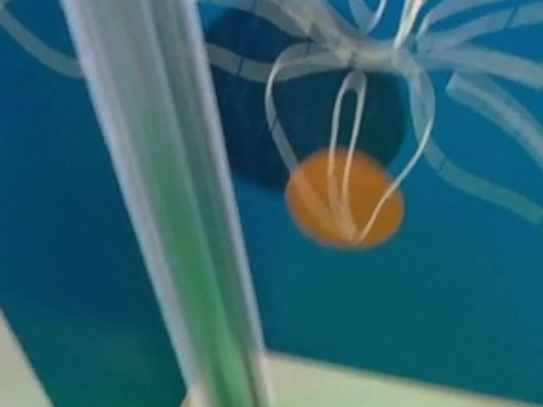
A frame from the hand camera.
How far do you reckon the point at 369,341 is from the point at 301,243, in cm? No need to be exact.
8 cm
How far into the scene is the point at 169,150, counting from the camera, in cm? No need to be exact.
37 cm
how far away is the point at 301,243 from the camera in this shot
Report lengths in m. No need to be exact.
0.41 m
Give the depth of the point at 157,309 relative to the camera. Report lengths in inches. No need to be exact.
16 in
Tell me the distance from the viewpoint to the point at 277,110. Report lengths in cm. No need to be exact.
36 cm
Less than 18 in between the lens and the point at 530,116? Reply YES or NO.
YES
